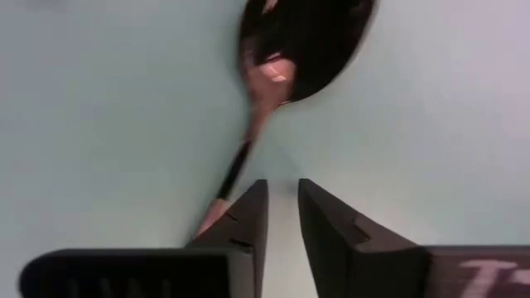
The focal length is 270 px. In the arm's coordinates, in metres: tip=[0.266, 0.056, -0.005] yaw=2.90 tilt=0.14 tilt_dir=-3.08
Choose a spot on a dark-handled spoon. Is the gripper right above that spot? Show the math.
Dark-handled spoon: pixel (305, 41)
Where the gripper would land: (289, 193)
Offset right in the picture ~ 0.002 m
Offset up in the picture ~ 0.057 m
Picture right, in the arm's axes = (cos(yaw), sin(yaw)) = (cos(2.90), sin(2.90)) = (-0.971, 0.239)
Picture up, in the arm's axes = (-sin(yaw), cos(yaw)) = (-0.239, -0.971)
Move = offset right * picture right + offset up * picture up = 0.002 * (-0.971, 0.239) + 0.057 * (-0.239, -0.971) = (-0.016, -0.055) m
Goal = tip + move = (0.266, 0.056) + (-0.016, -0.055) = (0.250, 0.001) m
Distance to move = sqrt((-0.016)**2 + (-0.055)**2) = 0.057 m
Lined up (within 0.02 m)? 0.057 >= 0.02, so no
